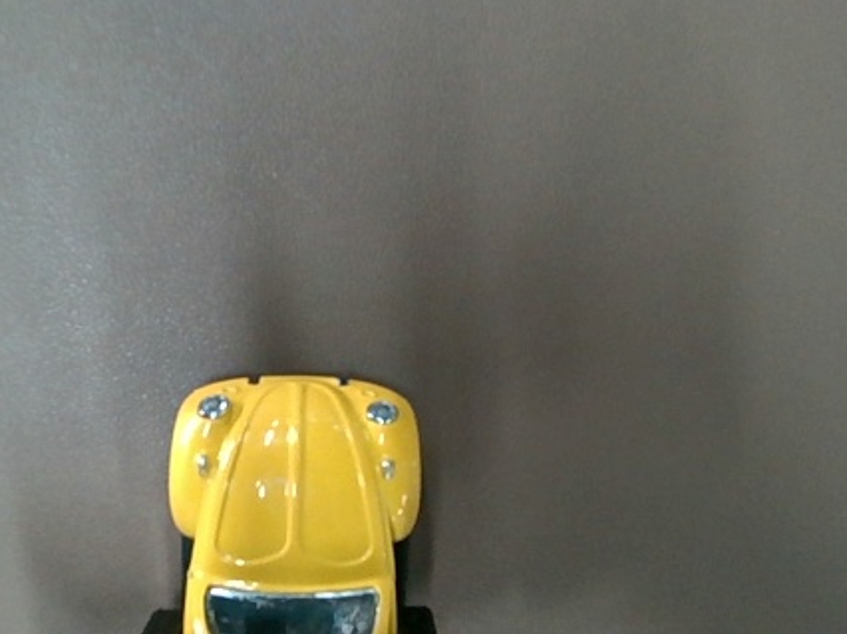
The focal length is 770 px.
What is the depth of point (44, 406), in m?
0.16
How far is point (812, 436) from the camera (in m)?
0.17
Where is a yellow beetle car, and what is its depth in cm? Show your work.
Pixel: (295, 470)
Opposite edges: (185, 601), (398, 601)
Span in the image = 398 - 185 = 213 px
Real span: about 3.6 cm
Depth = focal length * real span / span in the image = 770 * 3.6 / 213 = 13.0 cm
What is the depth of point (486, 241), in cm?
15.8
